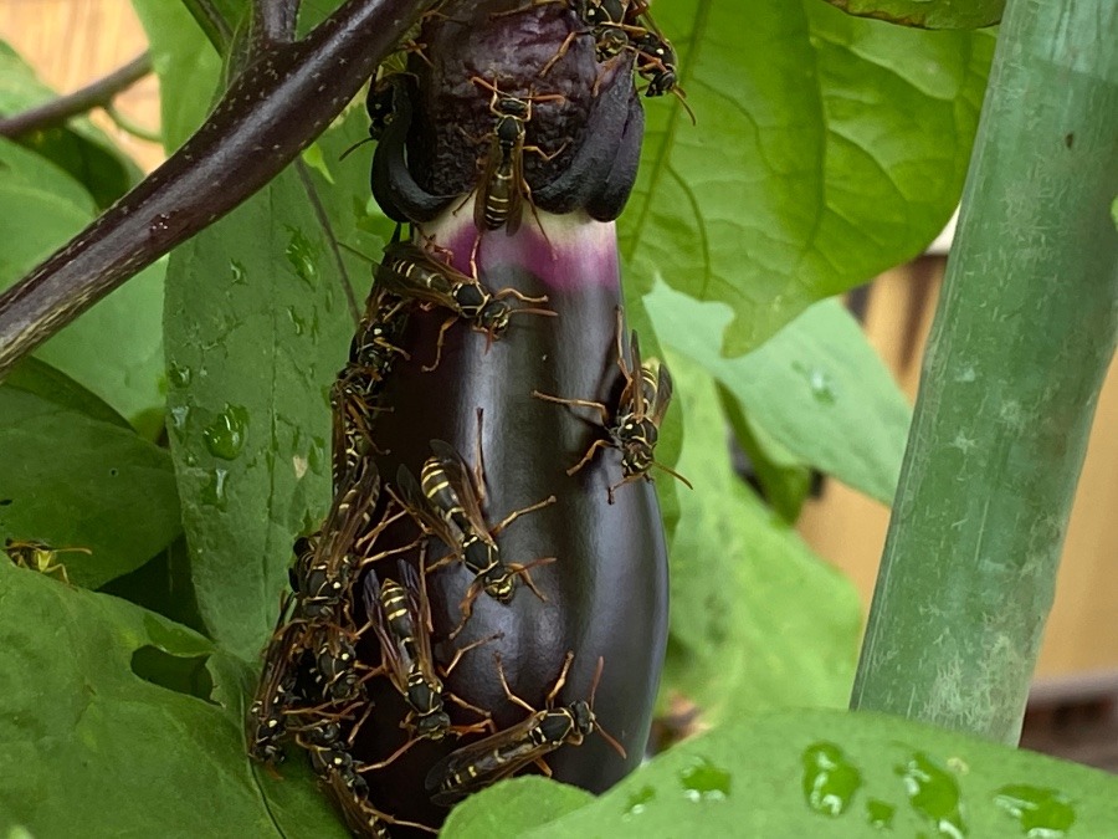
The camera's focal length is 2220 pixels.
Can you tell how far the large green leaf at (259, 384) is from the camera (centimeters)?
32.3 cm
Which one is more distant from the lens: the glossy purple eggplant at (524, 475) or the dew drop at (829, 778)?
The glossy purple eggplant
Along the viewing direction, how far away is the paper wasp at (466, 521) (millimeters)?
274 mm
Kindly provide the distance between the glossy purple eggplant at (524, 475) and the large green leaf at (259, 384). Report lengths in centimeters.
6.1 cm
